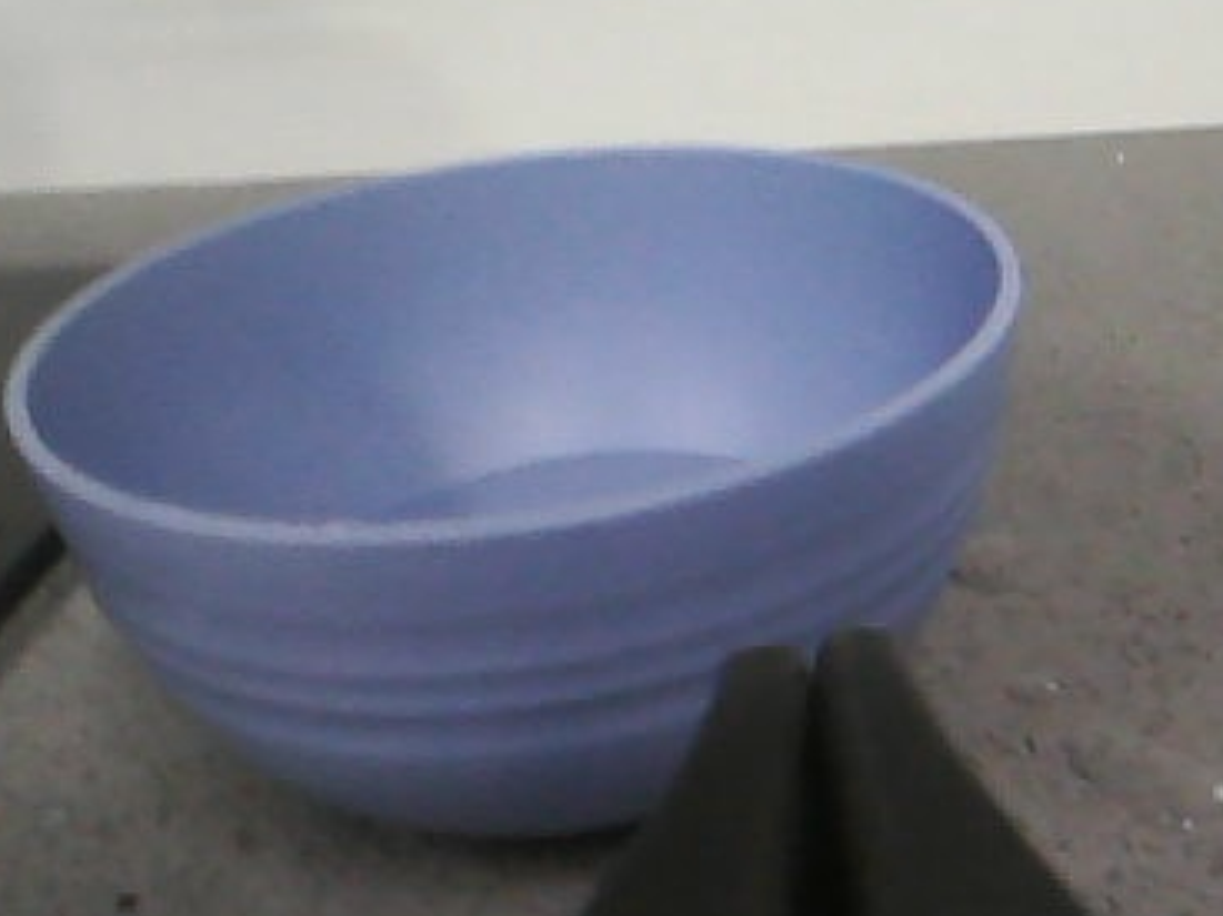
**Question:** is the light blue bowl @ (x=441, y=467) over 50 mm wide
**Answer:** Yep.

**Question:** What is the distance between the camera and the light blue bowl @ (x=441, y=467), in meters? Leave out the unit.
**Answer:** 0.317

